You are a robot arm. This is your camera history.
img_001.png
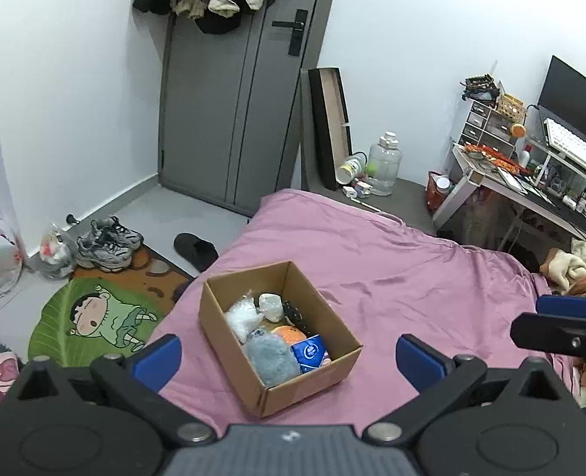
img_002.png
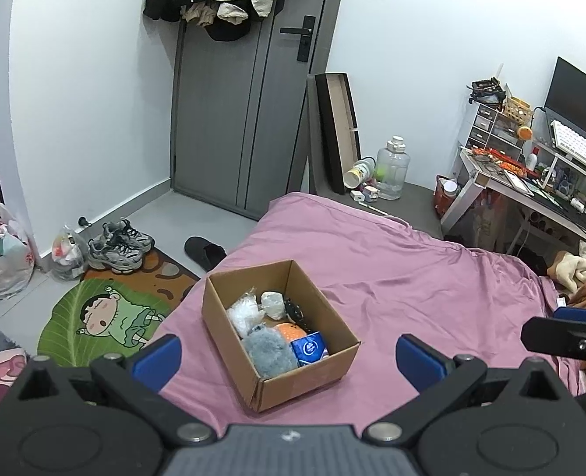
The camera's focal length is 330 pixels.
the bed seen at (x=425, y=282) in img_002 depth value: 71 cm.
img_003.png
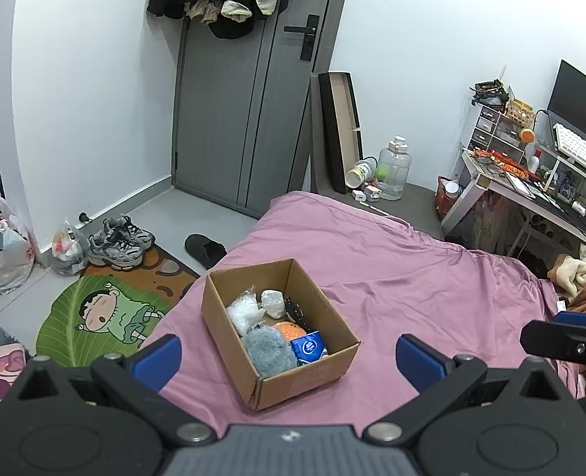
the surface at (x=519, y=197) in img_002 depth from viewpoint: 78 cm.
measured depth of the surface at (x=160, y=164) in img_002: 172 cm.
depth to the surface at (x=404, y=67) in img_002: 115 cm.
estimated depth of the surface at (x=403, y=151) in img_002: 110 cm.
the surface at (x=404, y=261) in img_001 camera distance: 77 cm.
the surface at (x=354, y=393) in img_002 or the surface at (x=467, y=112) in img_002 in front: The surface at (x=354, y=393) in img_002.
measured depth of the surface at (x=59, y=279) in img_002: 110 cm.
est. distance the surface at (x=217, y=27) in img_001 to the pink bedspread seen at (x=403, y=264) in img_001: 123 cm.
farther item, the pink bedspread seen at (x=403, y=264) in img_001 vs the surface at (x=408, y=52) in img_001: The surface at (x=408, y=52) in img_001.
